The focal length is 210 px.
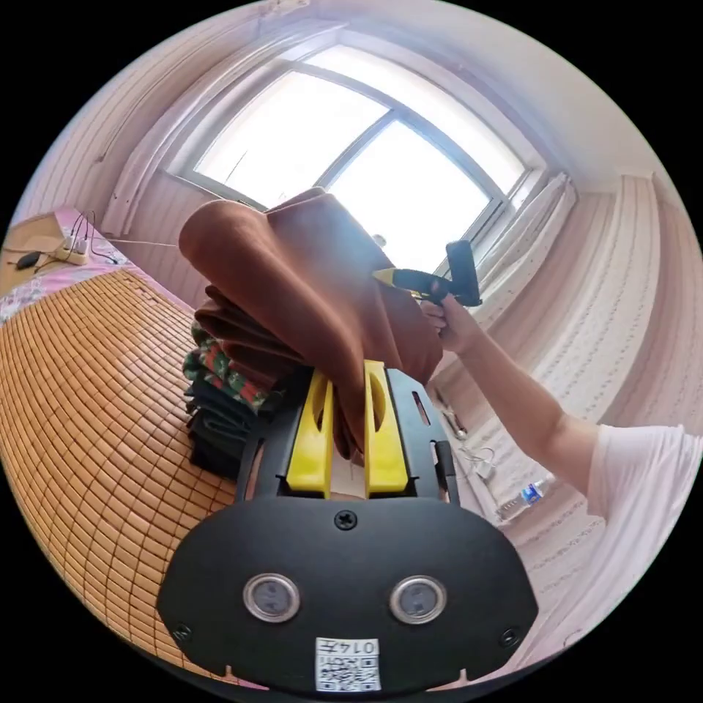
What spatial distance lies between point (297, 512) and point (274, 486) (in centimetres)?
1.6

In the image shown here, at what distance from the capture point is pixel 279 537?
0.04m

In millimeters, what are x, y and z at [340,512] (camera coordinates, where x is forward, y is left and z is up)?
(48, 4, -42)

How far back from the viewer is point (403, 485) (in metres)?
0.06

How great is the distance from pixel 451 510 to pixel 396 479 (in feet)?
0.07

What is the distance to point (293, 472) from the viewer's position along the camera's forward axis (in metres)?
0.06

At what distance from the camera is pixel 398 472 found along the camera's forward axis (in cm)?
6.4

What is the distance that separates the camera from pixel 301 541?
39 millimetres

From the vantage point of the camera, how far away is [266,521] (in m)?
0.04

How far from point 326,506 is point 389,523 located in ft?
0.06

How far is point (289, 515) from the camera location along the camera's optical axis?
0.148ft

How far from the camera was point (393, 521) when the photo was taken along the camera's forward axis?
4.4 cm

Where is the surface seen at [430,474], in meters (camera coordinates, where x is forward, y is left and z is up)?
(0.063, -0.027, -0.040)

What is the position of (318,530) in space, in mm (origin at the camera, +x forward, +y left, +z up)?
(42, 9, -45)

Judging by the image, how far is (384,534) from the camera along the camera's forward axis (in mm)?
42

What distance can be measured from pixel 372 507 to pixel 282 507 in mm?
25
